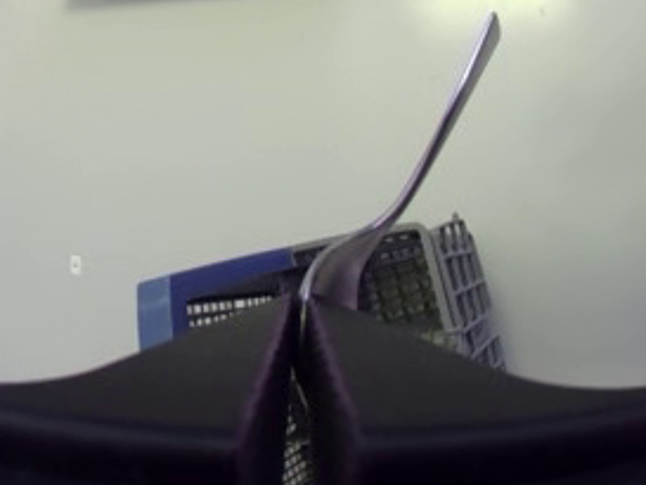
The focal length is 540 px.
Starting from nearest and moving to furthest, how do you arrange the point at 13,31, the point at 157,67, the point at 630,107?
the point at 630,107, the point at 157,67, the point at 13,31

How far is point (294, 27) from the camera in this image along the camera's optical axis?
38.8 cm

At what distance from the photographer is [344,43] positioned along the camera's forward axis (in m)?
0.371

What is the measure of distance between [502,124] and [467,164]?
0.115 feet

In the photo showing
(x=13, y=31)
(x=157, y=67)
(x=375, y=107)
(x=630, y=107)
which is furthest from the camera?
(x=13, y=31)

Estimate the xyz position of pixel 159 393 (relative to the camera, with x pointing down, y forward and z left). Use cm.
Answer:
(1.6, 5.3, 1.7)

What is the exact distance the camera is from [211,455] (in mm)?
40

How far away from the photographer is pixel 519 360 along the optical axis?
0.321 m

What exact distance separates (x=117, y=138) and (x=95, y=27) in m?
0.134

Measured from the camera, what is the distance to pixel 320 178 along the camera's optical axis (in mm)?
379

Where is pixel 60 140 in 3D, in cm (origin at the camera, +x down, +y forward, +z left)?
(-10.0, 50.5, 27.4)

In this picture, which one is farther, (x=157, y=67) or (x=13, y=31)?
(x=13, y=31)

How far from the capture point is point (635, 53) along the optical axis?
0.936 ft

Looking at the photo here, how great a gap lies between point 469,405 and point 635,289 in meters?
0.301

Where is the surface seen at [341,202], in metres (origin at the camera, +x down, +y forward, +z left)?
(-0.028, 0.373, -0.013)

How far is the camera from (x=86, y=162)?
48.5cm

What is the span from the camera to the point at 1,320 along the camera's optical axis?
55.3 cm

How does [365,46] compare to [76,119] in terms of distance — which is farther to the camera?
[76,119]

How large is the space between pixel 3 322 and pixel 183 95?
36.4 centimetres

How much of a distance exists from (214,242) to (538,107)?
261mm

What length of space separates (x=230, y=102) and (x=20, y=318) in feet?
1.174

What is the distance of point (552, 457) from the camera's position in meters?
0.040

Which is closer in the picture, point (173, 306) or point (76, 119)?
point (173, 306)
